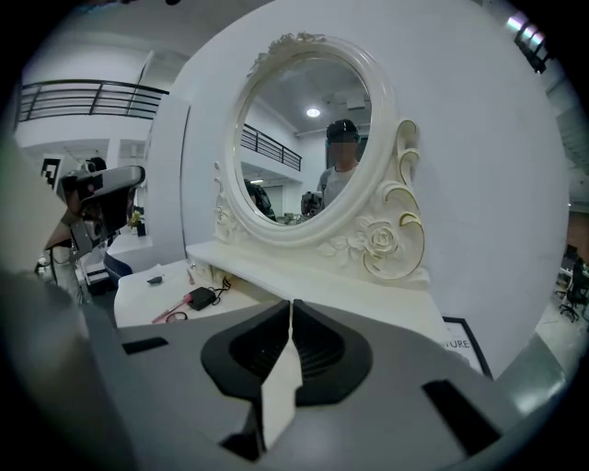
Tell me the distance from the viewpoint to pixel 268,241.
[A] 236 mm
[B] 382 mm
[B]
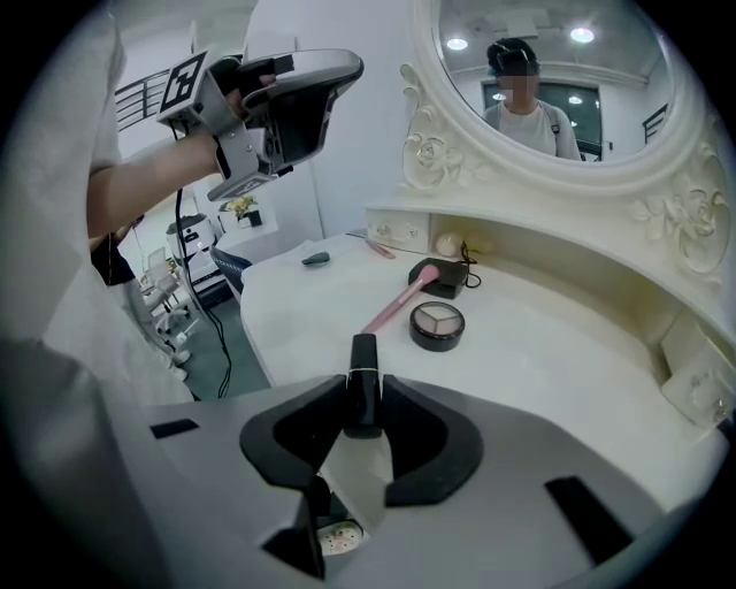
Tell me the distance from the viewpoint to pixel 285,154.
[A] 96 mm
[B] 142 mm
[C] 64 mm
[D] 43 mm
[B]
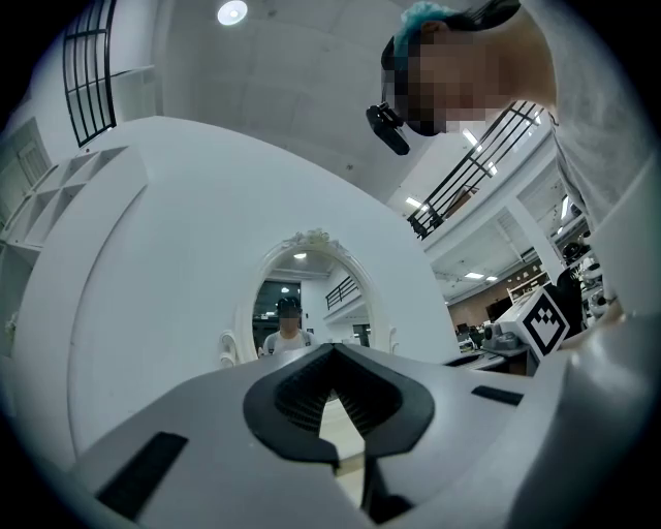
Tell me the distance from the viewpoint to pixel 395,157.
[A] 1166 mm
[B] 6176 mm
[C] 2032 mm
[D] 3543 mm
[D]
